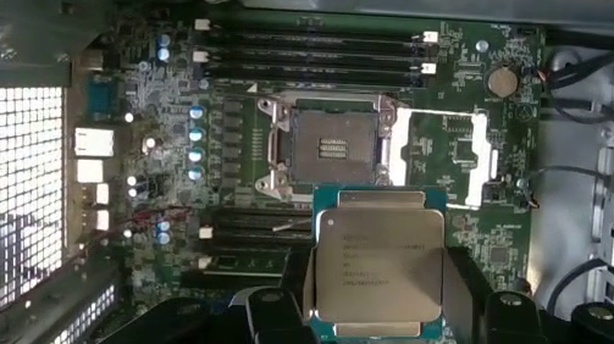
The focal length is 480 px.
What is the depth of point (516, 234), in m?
0.342
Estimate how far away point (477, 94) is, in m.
0.333
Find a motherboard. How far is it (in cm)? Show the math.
Location: (252, 107)
Edges: (126, 151), (537, 129)
Span in the image = √((537 − 126)² + (151 − 129)²) = 412 px
Real span ≈ 28.3 cm
Distance = focal length × real span / span in the image = 480 × 28.3 / 412 = 33.0 cm
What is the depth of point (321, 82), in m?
0.325
